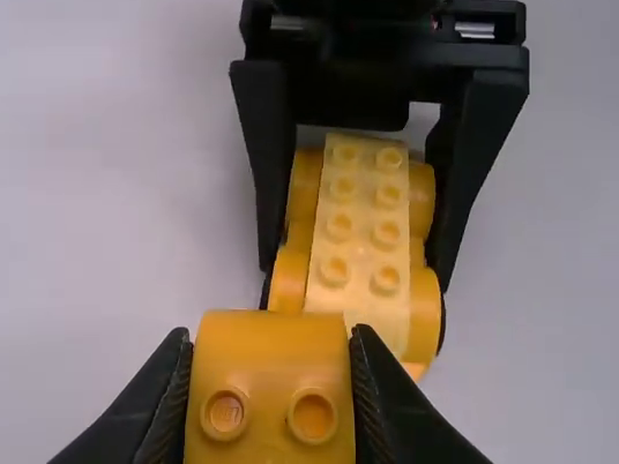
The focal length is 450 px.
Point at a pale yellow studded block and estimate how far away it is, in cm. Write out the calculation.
Location: (360, 259)
Endpoints: (313, 239), (408, 251)
Apparent span = sqrt((408 - 313)^2 + (251 - 239)^2) = 96 px
True span: about 3.1 cm
Distance = focal length * true span / apparent span = 450 * 3.1 / 96 = 14.5 cm
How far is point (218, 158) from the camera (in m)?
0.22
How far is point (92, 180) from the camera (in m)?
0.21
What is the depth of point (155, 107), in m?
0.24
